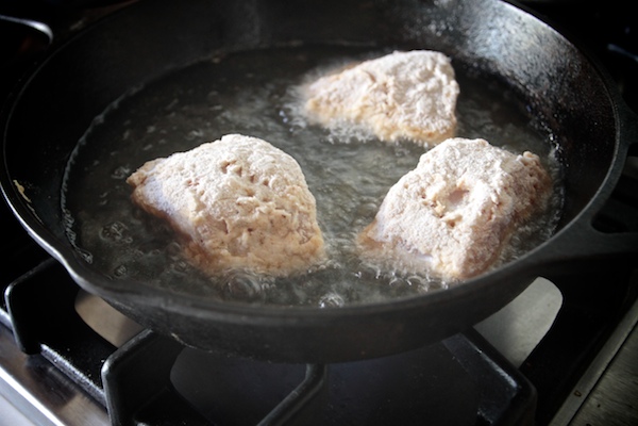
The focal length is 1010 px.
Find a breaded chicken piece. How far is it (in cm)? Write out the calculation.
Location: (235, 207)
Edges: (137, 170), (322, 239)
Apparent size = sqrt((322 - 137)**2 + (239 - 170)**2) = 197 px
Real size ~ 9.5 cm
Distance = focal length * real size / apparent size = 1010 * 9.5 / 197 = 48.7 cm
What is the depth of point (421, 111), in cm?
56.3
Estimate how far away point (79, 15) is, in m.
0.602
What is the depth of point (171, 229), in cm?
49.8
